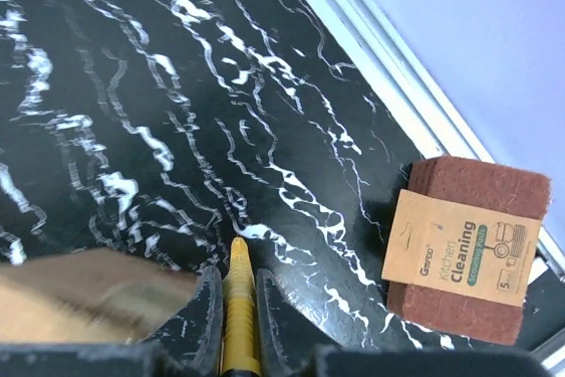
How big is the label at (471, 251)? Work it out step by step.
Real size ≈ 12.3 cm
Opposite edges: (390, 233), (530, 265)
Apparent size = sqrt((530 - 390)^2 + (265 - 233)^2) = 144 px
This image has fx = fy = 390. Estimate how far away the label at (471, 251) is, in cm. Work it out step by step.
Distance from the camera = focal length * real size / apparent size = 390 * 12.3 / 144 = 33.3 cm
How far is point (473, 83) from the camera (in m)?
0.361
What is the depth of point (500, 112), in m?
0.355
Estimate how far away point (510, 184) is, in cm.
33.1
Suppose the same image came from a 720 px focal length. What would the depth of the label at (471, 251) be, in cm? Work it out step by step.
Distance from the camera = focal length * real size / apparent size = 720 * 12.3 / 144 = 61.5 cm
